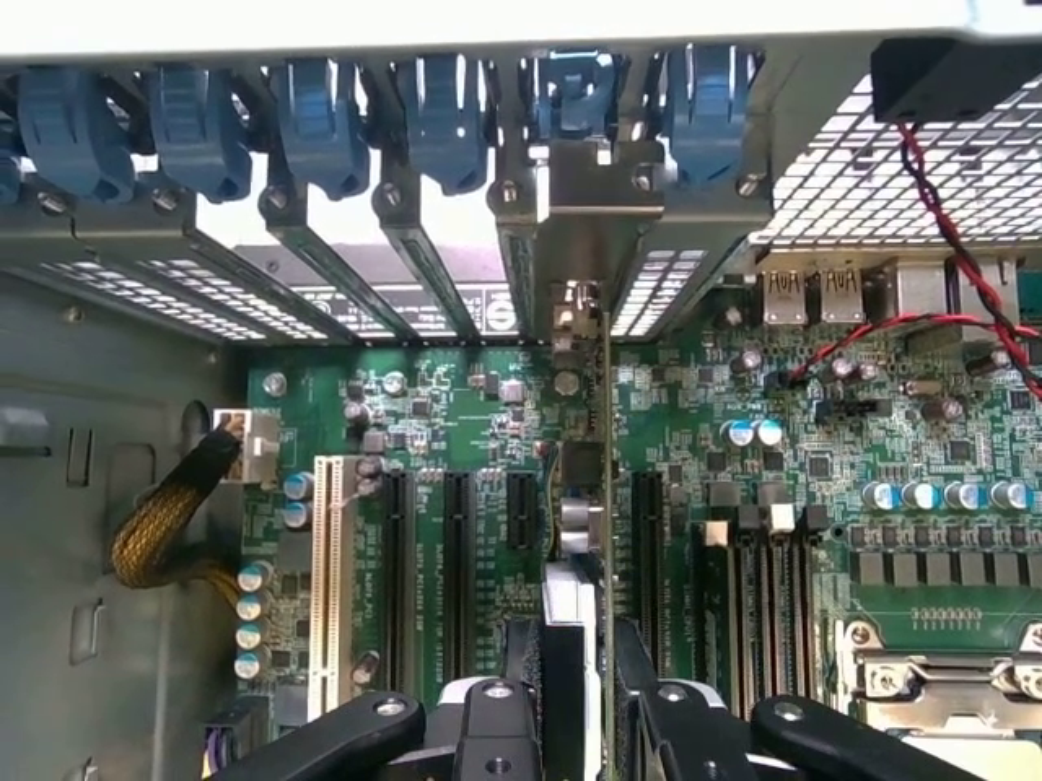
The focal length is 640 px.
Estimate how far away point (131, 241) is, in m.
0.12
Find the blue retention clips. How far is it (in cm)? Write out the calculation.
Position in the image: (328, 122)
Edges: (280, 136), (357, 122)
Span in pixels = √((357 - 280)² + (136 - 122)²) = 78 px
True span ≈ 1.2 cm
Distance from the camera = focal length × true span / span in pixels = 640 × 1.2 / 78 = 9.8 cm
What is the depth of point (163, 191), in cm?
11.1
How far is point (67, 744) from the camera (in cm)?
14.9
